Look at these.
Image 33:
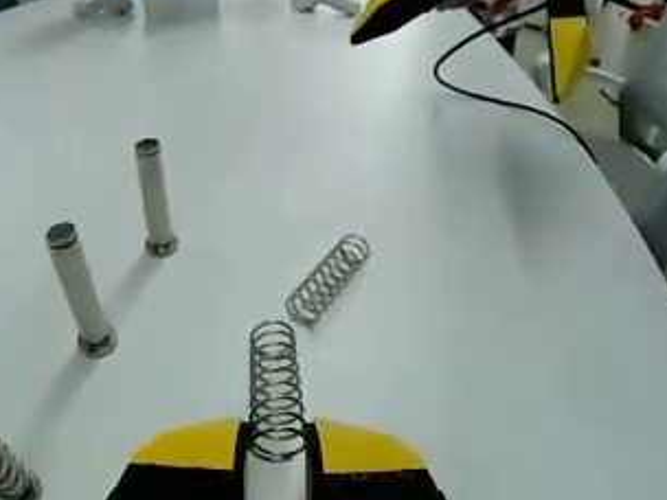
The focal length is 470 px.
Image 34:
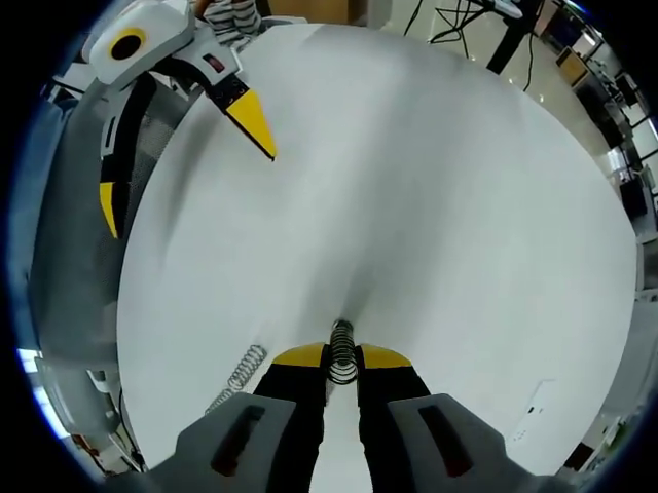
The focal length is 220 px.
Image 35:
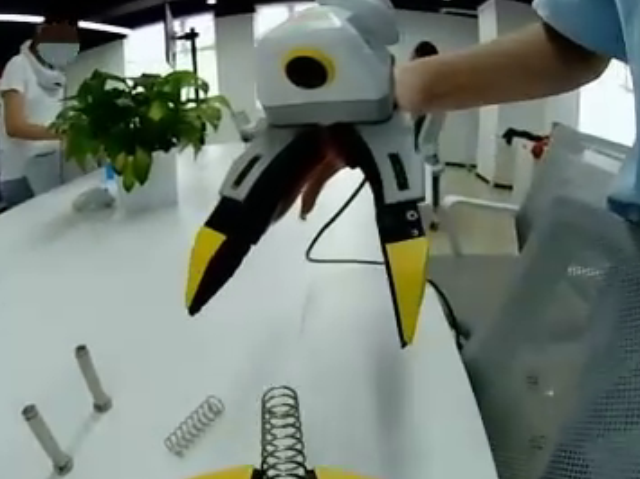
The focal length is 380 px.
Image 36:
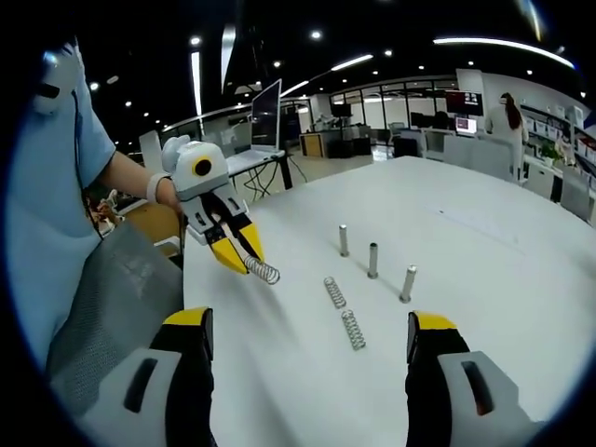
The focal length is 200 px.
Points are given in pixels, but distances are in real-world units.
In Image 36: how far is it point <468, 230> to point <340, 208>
roughly 33.0 cm
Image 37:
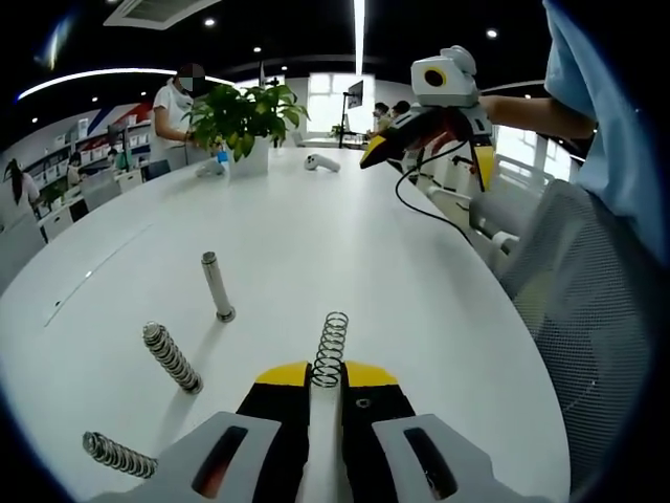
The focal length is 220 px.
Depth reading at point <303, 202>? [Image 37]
roughly 41.2 cm
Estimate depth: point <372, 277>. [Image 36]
roughly 28.2 cm
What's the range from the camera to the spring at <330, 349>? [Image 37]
roughly 14.4 cm
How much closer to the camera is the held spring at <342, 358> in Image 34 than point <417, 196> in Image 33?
17.7 cm
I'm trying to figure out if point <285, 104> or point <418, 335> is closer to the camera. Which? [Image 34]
point <418, 335>
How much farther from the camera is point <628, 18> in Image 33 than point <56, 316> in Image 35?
225.2 cm
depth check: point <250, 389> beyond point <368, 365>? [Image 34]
yes
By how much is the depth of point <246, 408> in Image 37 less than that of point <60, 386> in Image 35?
20.0 cm
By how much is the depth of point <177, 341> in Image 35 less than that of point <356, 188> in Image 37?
18.8 cm
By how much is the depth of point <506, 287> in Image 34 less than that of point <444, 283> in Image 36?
7.1 cm
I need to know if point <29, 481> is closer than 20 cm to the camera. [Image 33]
yes
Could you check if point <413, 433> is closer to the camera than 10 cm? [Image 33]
no
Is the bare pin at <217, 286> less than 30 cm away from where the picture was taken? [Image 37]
yes
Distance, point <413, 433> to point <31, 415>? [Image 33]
roughly 14.2 cm
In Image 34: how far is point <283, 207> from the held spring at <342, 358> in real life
roughly 12.9 cm
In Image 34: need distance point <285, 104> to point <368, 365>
roughly 24.6 cm
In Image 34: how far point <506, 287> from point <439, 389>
roughly 11.6 cm
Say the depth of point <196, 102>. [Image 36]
roughly 397.8 cm
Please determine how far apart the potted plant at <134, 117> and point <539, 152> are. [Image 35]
roughly 324.5 cm
